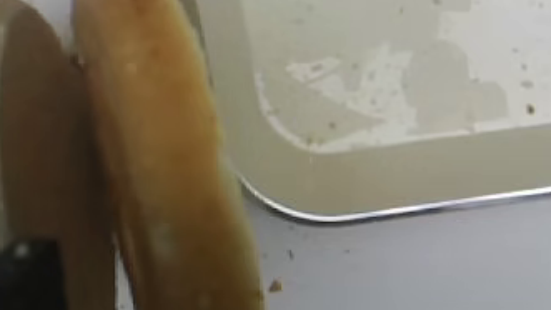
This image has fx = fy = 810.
For the next grasp on the tray at pixel (490, 160), shift left or shift right? Tell me briefly.
=> Should be right.
How far must you still advance to be level with the tray at pixel (490, 160)? Tell me briefly.
=> Close to 9.2 cm.
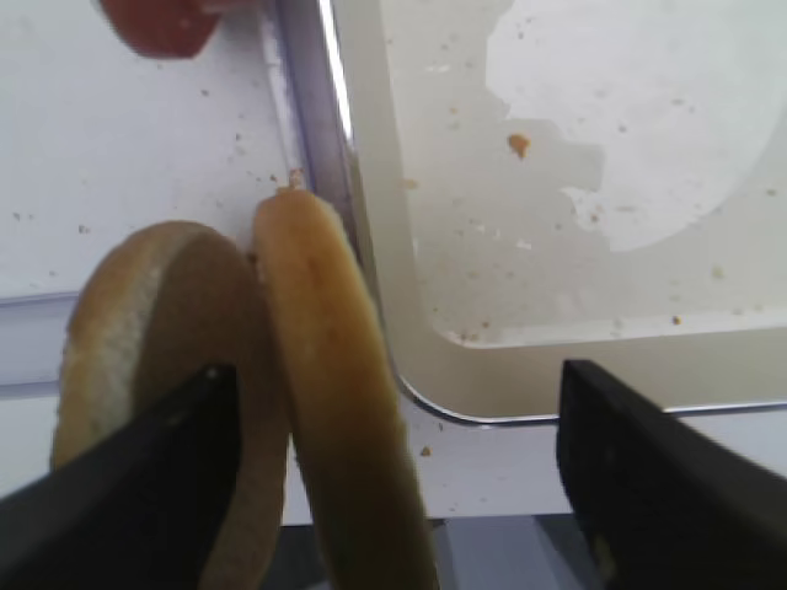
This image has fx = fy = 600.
How far must you still advance to be level with the tray at pixel (407, 307)? Tell me briefly.
=> Close to 5.8 cm.
